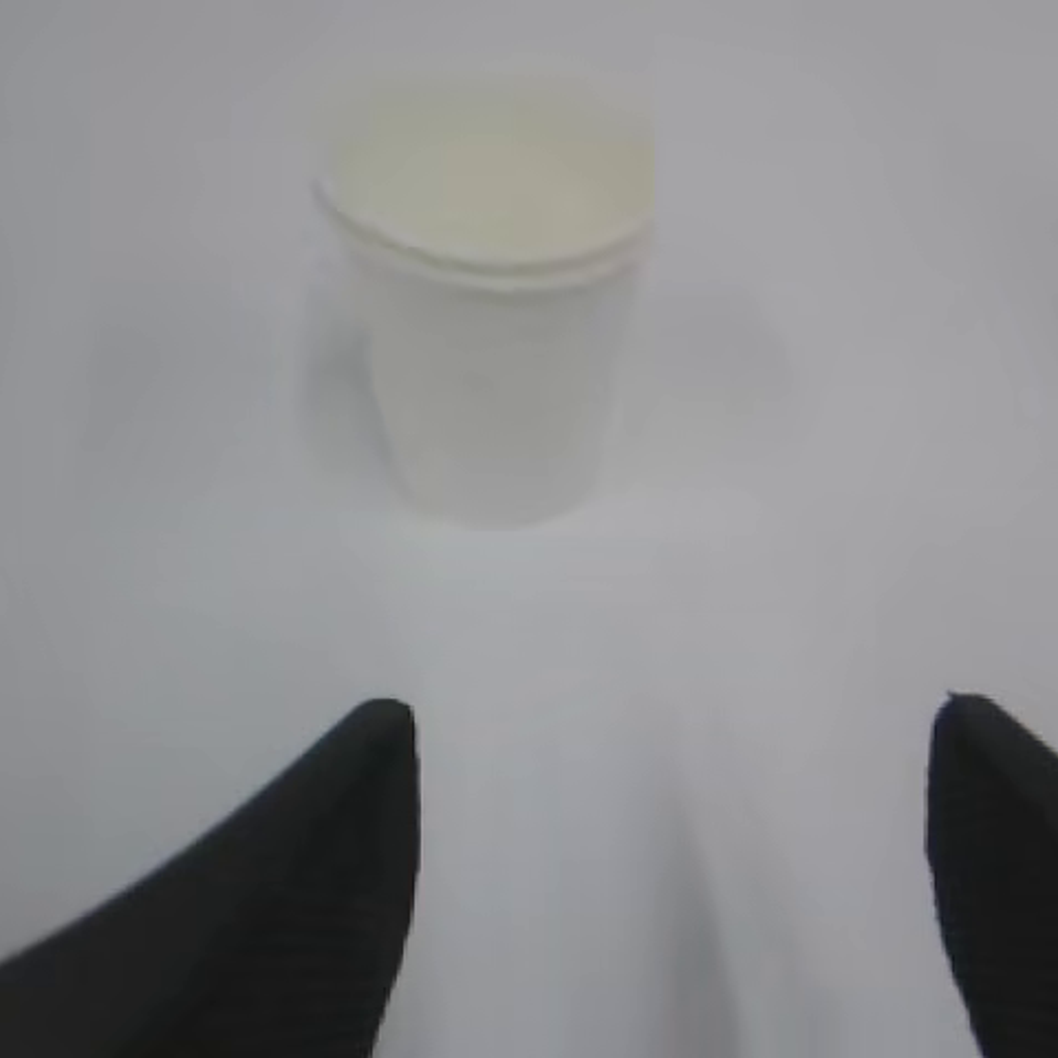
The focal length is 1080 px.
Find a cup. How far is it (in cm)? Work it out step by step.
Location: (486, 199)
Edges: (486, 76), (486, 525)
Apparent size = 525 - 76 = 449 px
Real size: about 10.0 cm
Depth = focal length * real size / apparent size = 1080 * 10.0 / 449 = 24.1 cm
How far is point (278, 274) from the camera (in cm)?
31.3
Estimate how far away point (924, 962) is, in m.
0.191
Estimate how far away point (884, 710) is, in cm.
22.8
